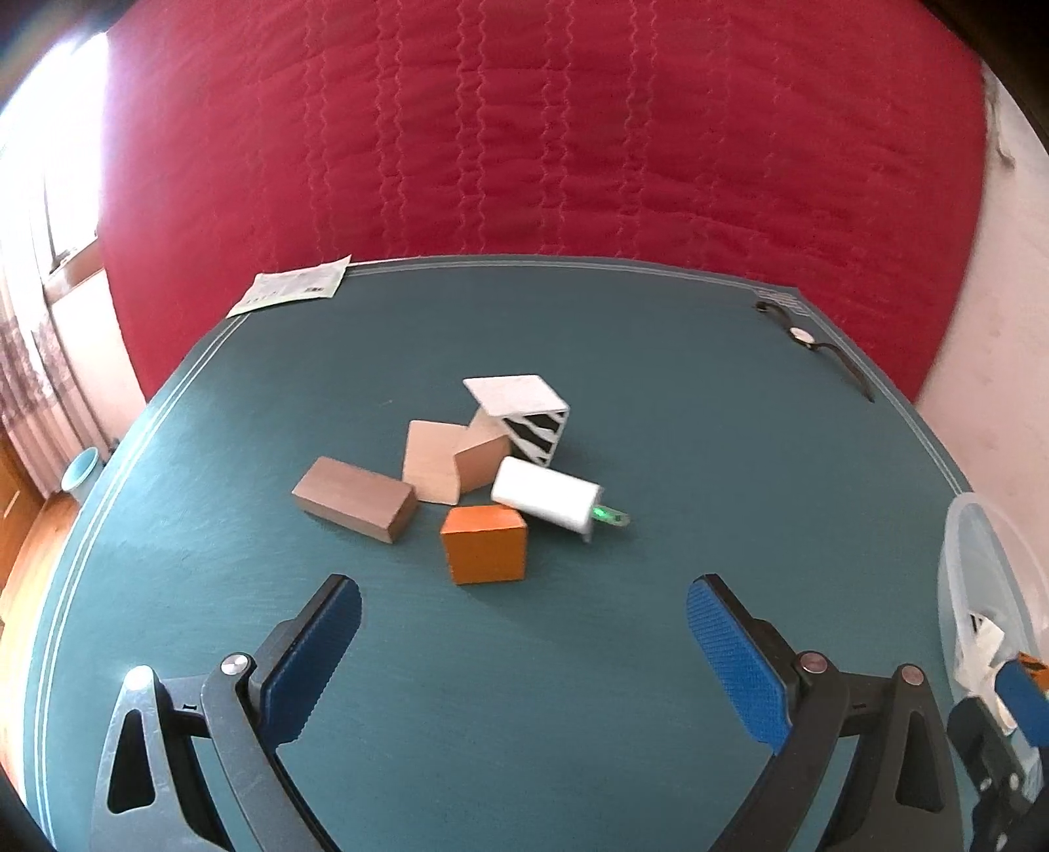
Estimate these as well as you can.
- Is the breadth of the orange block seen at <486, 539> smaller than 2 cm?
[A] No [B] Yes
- A
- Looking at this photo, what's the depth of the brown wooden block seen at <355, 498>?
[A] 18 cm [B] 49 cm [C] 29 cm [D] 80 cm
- A
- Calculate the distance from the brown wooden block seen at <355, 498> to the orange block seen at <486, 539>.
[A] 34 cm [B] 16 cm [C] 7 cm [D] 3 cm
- C
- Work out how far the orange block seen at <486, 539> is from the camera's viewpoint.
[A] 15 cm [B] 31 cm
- A
